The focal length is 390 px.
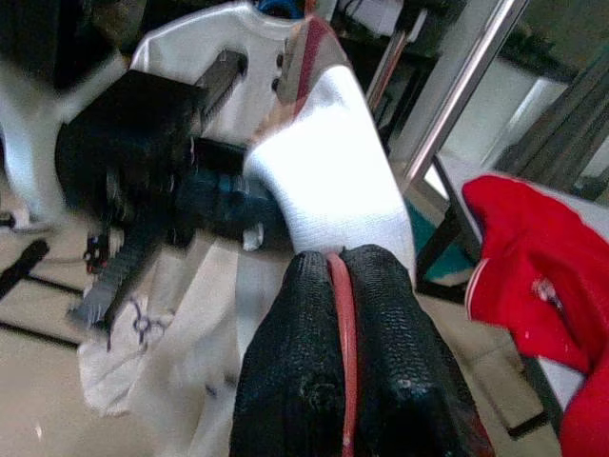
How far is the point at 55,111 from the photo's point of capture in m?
0.12

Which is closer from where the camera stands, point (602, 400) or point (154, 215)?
point (154, 215)

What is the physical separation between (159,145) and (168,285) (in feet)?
1.94

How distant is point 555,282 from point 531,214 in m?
0.15

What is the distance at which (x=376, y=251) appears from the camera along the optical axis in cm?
9.0

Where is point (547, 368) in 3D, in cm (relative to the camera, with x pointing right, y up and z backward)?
(21.1, -12.6, -33.0)

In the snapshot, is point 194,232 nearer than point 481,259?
Yes

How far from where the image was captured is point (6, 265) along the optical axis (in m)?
0.99

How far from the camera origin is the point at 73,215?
0.14m

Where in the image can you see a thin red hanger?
[341, 314]

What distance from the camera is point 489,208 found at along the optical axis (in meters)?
0.50

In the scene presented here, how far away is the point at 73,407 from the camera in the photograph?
809 millimetres

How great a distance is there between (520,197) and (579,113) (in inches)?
36.29

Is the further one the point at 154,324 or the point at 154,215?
the point at 154,324

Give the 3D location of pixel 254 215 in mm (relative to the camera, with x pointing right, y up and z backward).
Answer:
(-16, 3, -122)

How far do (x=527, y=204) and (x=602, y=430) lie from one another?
0.34m

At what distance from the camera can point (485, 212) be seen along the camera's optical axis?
19.28 inches

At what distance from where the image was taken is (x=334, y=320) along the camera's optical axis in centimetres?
6.7
